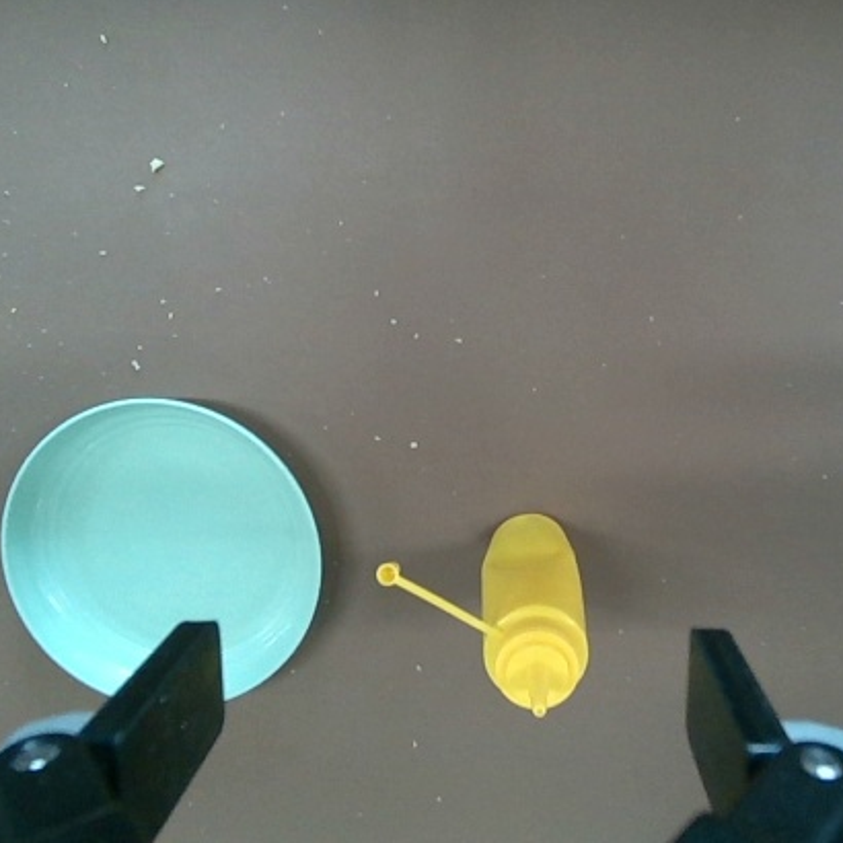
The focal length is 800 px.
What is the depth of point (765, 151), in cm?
46.3
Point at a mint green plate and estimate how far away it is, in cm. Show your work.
Pixel: (151, 519)
Endpoints: (2, 542), (318, 553)
Span in pixels = sqrt((318 - 2)^2 + (553 - 542)^2) = 316 px
True span ≈ 19.6 cm
Distance from the camera = focal length * true span / span in pixels = 800 * 19.6 / 316 = 49.6 cm
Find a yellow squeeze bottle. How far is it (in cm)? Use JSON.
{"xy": [535, 628], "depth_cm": 34.8}
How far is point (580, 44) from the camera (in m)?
0.46
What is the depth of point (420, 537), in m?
0.50
